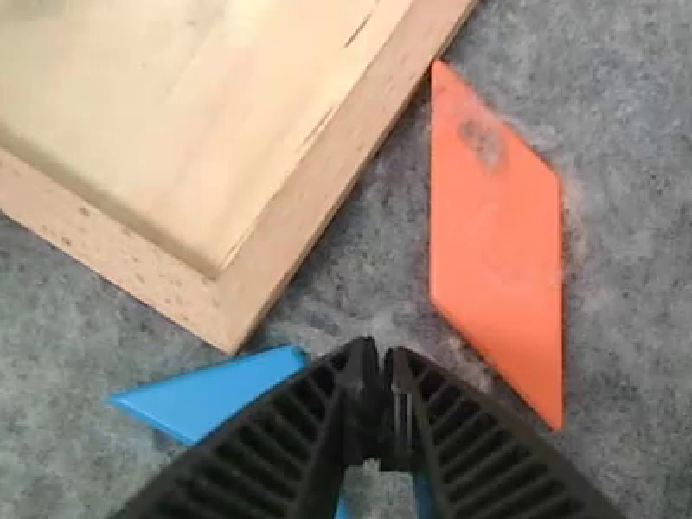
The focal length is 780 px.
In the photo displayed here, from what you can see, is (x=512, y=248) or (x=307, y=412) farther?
(x=512, y=248)

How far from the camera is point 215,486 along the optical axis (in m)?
0.095

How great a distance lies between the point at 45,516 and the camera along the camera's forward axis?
14.8 centimetres

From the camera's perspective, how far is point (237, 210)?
154mm

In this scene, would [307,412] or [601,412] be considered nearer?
[307,412]

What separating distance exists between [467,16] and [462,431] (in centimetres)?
9.4

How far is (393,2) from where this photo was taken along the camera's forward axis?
0.160 metres

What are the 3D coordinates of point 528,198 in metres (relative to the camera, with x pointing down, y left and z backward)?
(-0.012, -0.035, -0.147)

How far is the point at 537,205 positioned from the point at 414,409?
54mm

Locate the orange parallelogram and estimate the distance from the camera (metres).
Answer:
(495, 234), 0.147 metres

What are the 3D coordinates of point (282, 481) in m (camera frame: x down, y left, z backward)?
(0.027, 0.008, -0.098)

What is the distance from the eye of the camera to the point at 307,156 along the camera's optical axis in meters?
0.150

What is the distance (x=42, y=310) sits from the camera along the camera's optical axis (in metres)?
0.153

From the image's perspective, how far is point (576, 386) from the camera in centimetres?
15.3

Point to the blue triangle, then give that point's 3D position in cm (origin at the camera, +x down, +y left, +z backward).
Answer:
(222, 397), at (2.4, 2.2, -14.3)

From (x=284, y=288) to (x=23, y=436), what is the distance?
0.174ft

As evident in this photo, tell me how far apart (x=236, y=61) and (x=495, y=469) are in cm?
9.8

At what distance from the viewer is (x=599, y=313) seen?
15.5 centimetres
